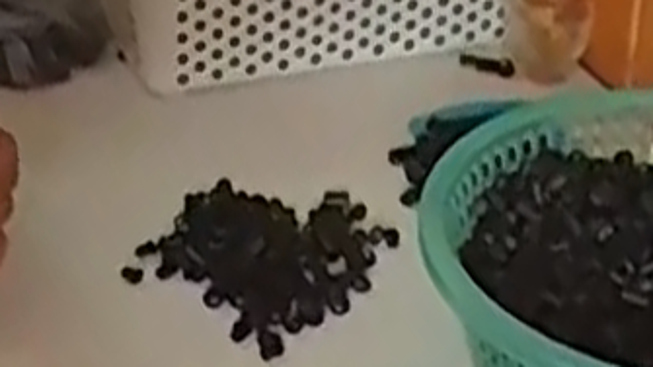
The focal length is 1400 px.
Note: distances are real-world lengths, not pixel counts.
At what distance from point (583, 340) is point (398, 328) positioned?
0.340 feet

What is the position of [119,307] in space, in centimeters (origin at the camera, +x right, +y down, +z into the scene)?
(-10.1, 6.1, 69.4)

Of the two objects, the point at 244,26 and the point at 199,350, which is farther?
the point at 244,26

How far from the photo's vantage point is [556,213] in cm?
64.4

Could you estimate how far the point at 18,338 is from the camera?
0.666 meters

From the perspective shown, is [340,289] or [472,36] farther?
[472,36]

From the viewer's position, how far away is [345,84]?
86.6cm

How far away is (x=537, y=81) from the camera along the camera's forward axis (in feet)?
2.961

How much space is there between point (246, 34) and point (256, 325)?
0.764ft

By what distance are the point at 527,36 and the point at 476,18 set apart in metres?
0.039

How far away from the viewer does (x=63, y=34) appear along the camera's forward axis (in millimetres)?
874

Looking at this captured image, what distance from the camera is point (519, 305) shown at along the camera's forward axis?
57.6 cm

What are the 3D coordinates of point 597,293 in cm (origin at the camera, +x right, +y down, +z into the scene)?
(11.9, 4.8, 61.4)

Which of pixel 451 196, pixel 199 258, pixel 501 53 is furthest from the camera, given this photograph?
pixel 501 53

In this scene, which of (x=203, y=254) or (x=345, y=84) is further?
(x=345, y=84)

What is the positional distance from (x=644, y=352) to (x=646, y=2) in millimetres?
306

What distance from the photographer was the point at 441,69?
0.894 metres

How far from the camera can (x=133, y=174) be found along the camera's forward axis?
73.8cm

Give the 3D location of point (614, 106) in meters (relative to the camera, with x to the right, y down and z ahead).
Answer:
(0.142, -0.038, 0.687)

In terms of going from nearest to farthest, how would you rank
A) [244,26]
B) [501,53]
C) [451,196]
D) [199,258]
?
[451,196]
[199,258]
[244,26]
[501,53]

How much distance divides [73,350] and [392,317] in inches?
6.04

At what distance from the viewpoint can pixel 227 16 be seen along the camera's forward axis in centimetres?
82.7

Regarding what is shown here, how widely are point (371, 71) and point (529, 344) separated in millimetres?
369
